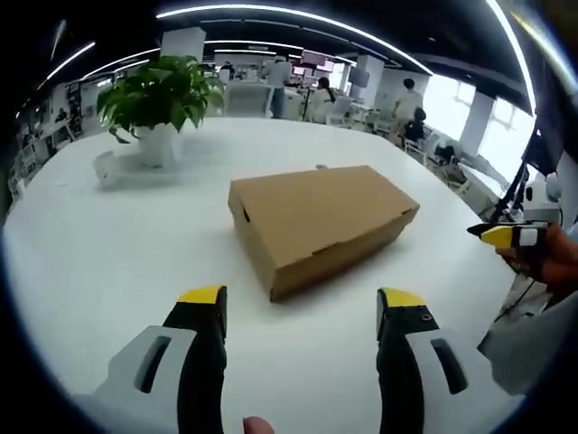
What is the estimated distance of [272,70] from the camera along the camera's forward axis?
84.55 inches

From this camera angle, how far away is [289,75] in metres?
2.31

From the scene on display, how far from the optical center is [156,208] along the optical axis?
308 mm

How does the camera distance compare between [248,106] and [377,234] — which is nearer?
[377,234]

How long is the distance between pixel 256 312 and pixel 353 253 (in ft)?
0.50

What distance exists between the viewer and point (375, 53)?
13.956ft

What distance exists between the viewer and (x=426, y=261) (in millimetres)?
325

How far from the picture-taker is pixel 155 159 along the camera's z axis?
15.91 inches

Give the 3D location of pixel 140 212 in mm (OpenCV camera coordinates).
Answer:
(-315, 4, 289)

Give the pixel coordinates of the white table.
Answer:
(109, 263)

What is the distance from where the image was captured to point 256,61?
470.2cm

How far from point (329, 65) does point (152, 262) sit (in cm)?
378.1

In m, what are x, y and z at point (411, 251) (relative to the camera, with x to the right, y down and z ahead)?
(0.238, 0.087, 0.343)

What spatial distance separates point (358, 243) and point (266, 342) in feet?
0.55

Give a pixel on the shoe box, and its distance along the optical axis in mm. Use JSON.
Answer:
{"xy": [321, 225], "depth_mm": 224}

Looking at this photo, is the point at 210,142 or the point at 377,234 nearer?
the point at 377,234

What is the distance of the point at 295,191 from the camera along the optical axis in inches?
10.58

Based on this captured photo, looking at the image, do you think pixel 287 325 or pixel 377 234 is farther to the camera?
pixel 377 234

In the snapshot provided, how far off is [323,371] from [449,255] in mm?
396
